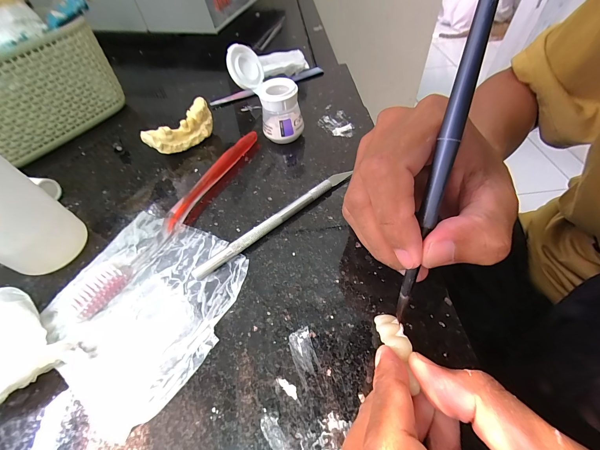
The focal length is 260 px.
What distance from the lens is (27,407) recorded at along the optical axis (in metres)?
0.135

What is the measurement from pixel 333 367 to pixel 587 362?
137 mm

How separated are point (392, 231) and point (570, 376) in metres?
0.142

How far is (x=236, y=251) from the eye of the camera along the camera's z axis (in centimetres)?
17.4

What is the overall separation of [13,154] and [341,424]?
0.345 meters

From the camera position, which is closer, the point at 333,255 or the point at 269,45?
the point at 333,255

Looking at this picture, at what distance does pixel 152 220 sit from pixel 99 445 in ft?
0.440

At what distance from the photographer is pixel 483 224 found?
0.345 feet

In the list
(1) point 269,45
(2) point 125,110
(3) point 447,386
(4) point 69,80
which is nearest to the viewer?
(3) point 447,386

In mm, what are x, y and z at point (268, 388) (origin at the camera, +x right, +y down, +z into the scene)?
(-15, 81, 131)

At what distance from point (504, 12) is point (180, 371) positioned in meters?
2.982

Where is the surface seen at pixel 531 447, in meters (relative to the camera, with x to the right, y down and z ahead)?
(0.073, 0.070, 0.083)

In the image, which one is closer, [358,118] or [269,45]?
[358,118]

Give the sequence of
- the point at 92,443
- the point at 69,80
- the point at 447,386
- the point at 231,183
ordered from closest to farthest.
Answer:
1. the point at 447,386
2. the point at 92,443
3. the point at 231,183
4. the point at 69,80

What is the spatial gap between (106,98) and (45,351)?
10.35 inches

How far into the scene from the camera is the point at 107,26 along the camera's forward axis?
46.1 centimetres

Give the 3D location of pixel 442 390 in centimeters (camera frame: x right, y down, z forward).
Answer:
(5.4, 6.3, 10.1)

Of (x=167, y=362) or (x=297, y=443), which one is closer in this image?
(x=297, y=443)

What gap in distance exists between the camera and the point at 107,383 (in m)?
0.138

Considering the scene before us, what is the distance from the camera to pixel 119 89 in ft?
0.982

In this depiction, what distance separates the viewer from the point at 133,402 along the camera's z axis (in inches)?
5.18

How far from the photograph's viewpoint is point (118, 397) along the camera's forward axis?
0.438 ft

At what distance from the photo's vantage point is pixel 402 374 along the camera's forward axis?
0.339ft
